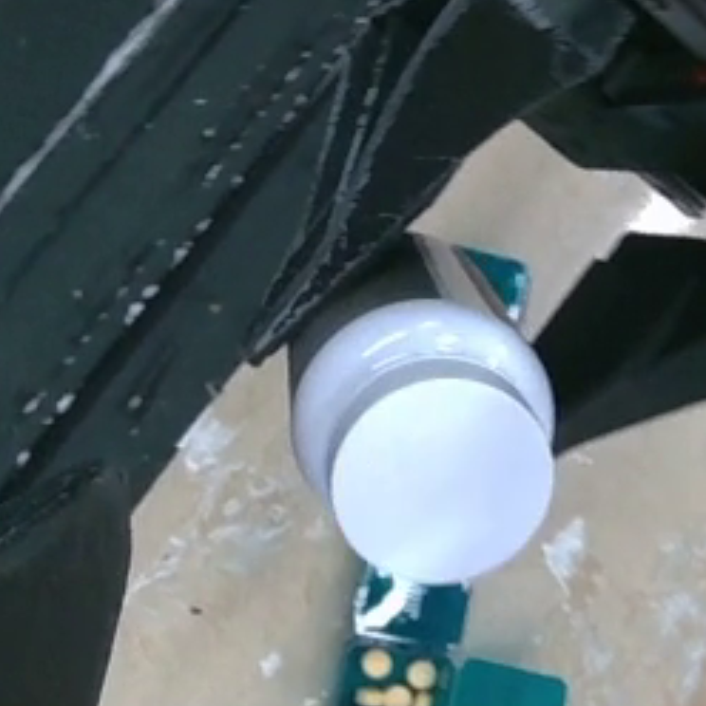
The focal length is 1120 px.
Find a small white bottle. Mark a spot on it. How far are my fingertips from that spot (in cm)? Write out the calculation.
Where the fingertips would meet: at (447, 485), depth ≈ 14.9 cm
Small white bottle: at (419, 391), depth ≈ 18.6 cm
Forward = object depth - fingertip depth = 18.6 - 14.9 = 3.7 cm
Right of the fingertips ≈ -0.5 cm
Down from the fingertips ≈ -1.1 cm
Total distance = √(forward² + right² + down²) = √(3.7² + (-0.5)² + (-1.1)²) = 3.9 cm
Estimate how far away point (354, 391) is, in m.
0.194
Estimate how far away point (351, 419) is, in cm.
18.8
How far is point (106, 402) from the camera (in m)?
0.401
